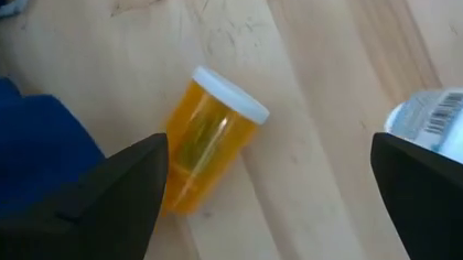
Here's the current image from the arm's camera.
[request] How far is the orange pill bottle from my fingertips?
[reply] approximately 2.6 in
